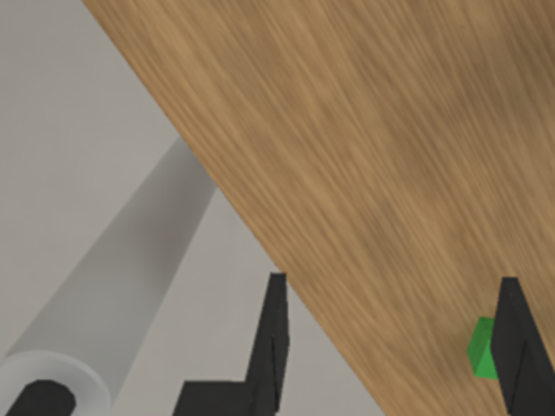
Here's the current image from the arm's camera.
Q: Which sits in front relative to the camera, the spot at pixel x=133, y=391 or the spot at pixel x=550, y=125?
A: the spot at pixel x=550, y=125
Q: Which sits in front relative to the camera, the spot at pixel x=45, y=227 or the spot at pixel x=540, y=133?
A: the spot at pixel x=540, y=133
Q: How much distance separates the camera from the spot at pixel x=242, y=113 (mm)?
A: ~382 millimeters
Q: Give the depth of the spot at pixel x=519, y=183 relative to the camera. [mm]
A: ~383 millimeters
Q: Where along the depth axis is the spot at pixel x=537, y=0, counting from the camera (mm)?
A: ~333 millimeters
